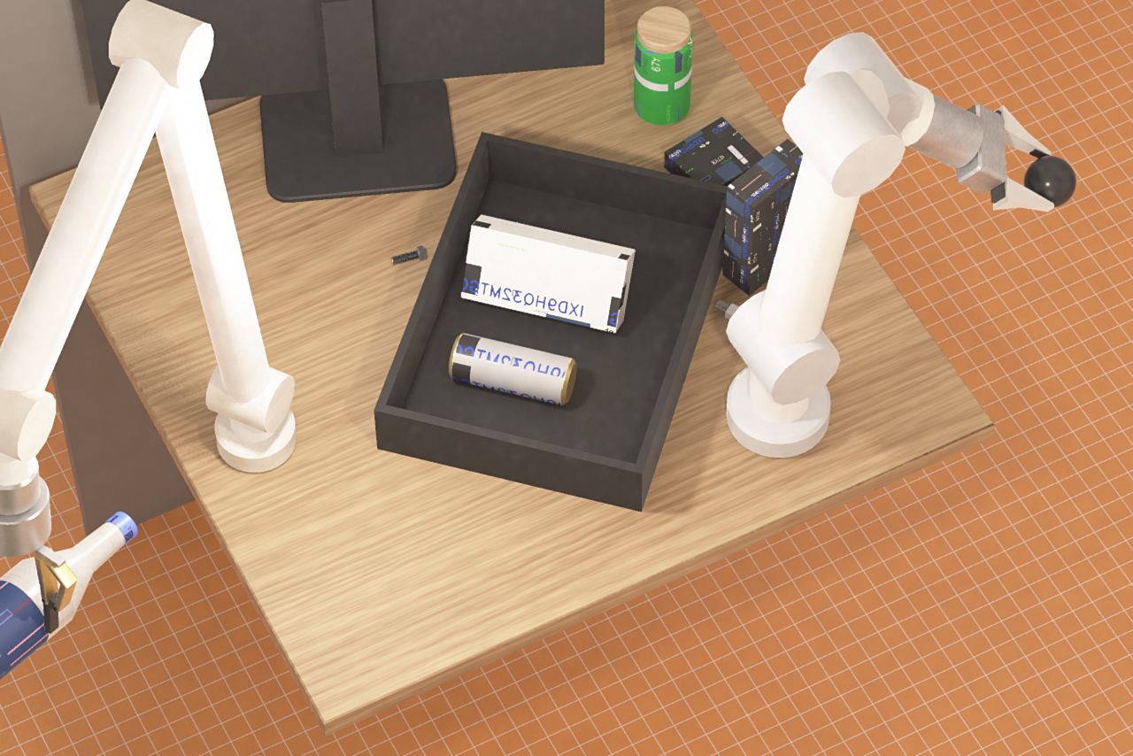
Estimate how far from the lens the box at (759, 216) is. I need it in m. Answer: 3.95
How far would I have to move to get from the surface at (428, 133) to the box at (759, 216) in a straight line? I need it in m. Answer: 0.45
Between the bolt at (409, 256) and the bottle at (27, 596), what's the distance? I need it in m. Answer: 0.78
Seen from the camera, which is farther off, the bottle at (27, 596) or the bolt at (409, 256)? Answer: bolt
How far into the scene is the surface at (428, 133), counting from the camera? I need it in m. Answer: 4.18
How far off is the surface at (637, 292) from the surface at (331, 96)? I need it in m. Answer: 0.41
